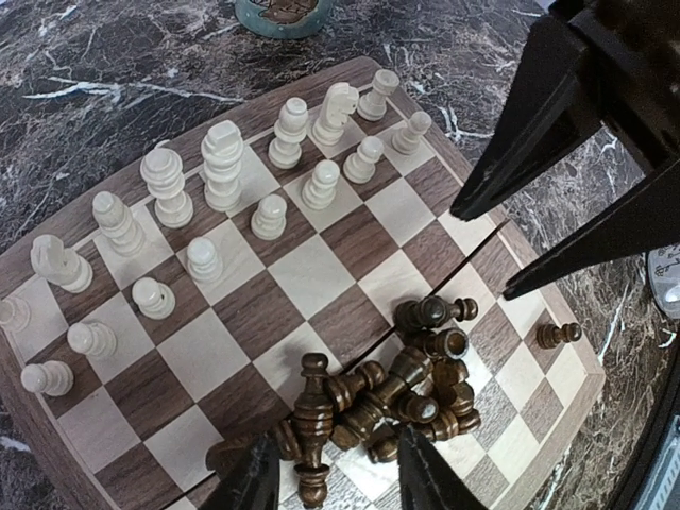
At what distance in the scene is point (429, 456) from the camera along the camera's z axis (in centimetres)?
7.3

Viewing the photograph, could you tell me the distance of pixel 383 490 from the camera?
0.480 ft

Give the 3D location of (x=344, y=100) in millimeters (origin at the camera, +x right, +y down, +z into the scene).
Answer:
(7, -74, 162)

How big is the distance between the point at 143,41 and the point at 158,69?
36 millimetres

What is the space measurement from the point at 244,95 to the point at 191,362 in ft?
0.551

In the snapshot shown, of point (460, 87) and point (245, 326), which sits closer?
point (245, 326)

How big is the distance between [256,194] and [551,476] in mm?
272

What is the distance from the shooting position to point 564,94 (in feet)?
0.277

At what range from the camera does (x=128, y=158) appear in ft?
0.611

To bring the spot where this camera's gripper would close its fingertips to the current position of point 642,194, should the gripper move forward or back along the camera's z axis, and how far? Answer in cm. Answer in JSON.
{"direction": "back", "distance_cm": 2.3}

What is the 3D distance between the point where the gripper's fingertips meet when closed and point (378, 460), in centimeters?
6.1

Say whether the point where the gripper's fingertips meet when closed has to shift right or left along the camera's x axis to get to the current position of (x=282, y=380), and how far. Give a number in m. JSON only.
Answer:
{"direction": "left", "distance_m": 0.023}

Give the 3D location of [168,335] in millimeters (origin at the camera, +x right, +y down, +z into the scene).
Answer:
(-70, 34, 144)

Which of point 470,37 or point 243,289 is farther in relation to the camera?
point 470,37

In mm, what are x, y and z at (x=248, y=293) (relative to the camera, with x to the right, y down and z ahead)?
(-37, 17, 158)

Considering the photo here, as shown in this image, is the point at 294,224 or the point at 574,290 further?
the point at 574,290

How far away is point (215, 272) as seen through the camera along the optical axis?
15.1 centimetres

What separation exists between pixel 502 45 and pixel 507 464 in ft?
1.287

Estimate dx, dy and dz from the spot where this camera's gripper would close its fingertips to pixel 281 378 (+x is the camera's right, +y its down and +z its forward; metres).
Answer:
(-0.024, -0.001, 0.058)

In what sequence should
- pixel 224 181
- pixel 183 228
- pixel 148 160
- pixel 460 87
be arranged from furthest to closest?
pixel 460 87 → pixel 183 228 → pixel 224 181 → pixel 148 160

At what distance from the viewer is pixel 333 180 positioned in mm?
159

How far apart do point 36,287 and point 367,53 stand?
0.273 metres

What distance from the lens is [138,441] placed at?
12.7cm

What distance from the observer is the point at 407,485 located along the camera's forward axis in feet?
0.249

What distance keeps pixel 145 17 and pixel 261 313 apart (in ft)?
0.820

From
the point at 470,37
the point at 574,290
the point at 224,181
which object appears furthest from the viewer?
the point at 470,37

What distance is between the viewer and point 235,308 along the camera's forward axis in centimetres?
15.5
